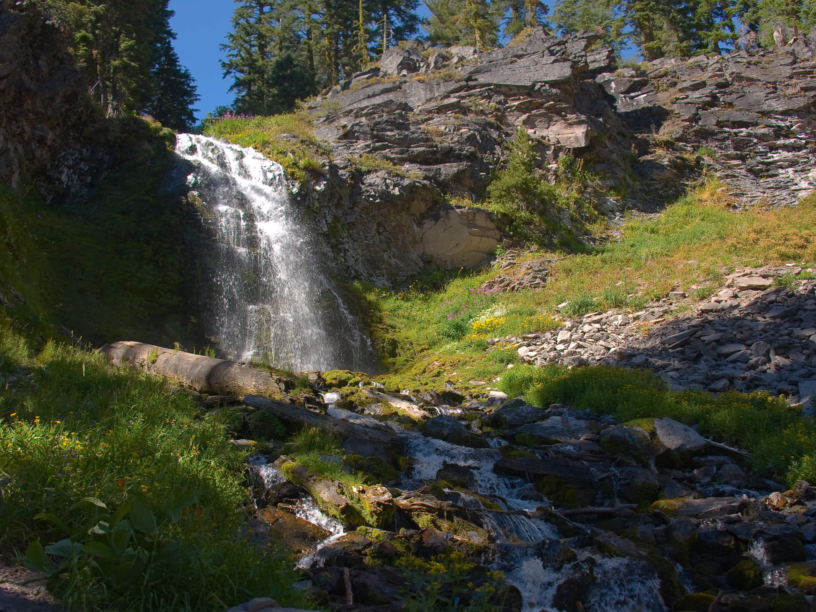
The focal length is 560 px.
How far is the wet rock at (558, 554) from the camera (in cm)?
446.1
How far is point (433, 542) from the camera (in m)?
4.57
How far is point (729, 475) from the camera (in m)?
6.31
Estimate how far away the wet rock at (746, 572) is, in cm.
432.8
